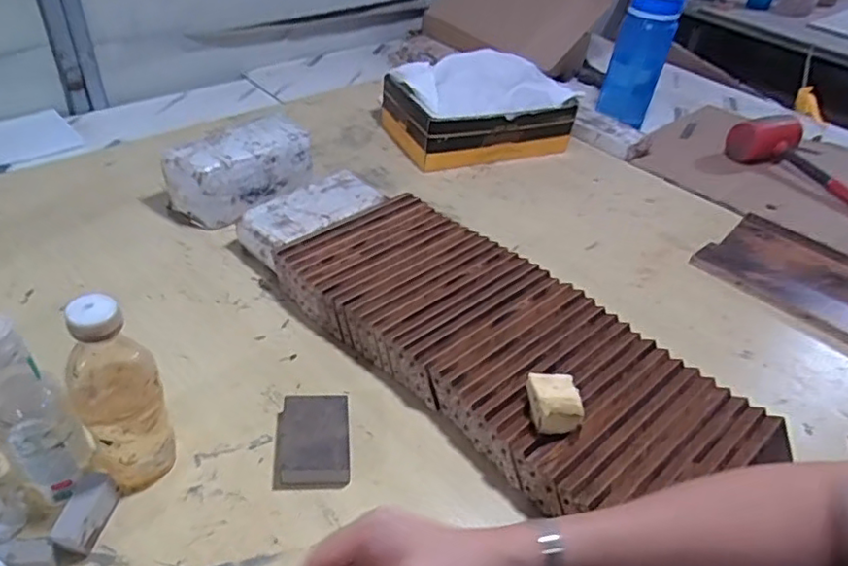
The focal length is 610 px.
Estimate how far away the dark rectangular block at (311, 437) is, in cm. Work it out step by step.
Endpoints: (311, 395), (311, 490)
Physical span: about 9.8 cm
Span in the image = 490 - 395 = 95 px
Depth = focal length * physical span / span in the image = 610 * 9.8 / 95 = 62.9 cm
